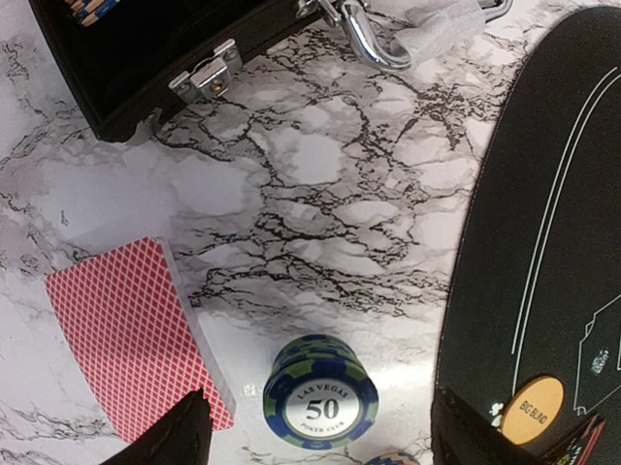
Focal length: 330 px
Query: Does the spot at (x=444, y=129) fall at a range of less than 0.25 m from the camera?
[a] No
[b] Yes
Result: b
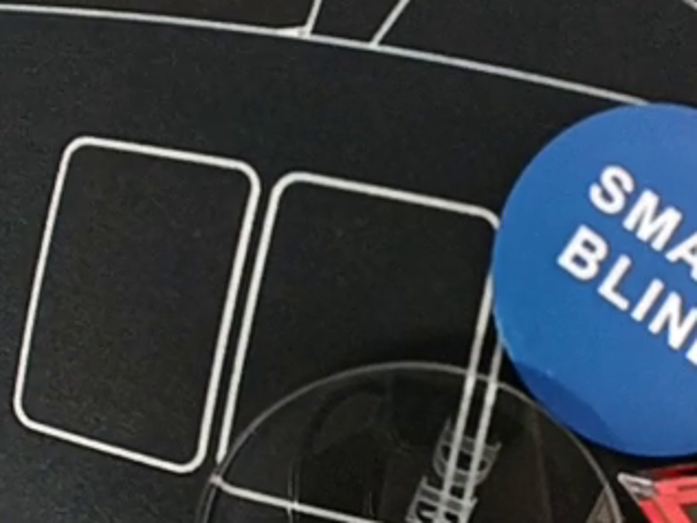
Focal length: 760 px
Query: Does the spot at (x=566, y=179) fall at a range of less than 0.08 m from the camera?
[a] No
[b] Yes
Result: a
